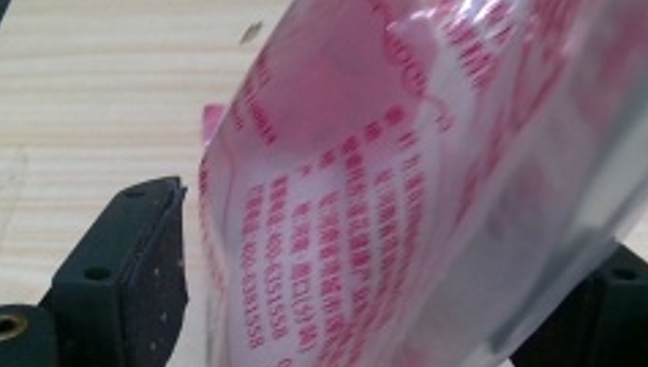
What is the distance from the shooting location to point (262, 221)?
0.093 metres

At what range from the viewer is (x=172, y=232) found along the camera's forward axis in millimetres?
92

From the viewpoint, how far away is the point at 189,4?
267 mm

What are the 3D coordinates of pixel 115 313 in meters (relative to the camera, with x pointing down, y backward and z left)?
(0.016, -0.071, 0.026)

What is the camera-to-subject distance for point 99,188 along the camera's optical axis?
0.198m

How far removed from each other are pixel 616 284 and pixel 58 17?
0.840 feet

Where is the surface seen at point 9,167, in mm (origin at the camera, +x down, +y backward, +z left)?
(-6, -204, 112)

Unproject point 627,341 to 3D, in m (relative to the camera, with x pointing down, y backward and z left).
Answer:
(0.020, -0.077, -0.039)

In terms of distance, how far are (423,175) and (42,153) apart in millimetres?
173

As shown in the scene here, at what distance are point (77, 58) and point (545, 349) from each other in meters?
0.220

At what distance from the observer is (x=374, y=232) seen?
0.264ft

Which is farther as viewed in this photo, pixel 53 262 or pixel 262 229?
pixel 53 262

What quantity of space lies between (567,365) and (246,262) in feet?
0.159

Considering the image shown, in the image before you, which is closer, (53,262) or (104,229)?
(104,229)

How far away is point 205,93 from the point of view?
9.03 inches

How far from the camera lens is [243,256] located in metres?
0.093

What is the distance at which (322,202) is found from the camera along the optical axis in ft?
0.286

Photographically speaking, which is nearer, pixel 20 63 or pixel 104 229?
pixel 104 229

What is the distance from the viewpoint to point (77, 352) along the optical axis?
0.072 meters

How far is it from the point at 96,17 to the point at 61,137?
73 mm

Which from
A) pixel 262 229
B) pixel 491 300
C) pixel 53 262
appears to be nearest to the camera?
pixel 491 300

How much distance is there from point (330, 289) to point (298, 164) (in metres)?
0.022

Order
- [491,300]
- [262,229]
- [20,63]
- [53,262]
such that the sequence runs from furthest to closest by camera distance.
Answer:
[20,63] > [53,262] > [262,229] > [491,300]
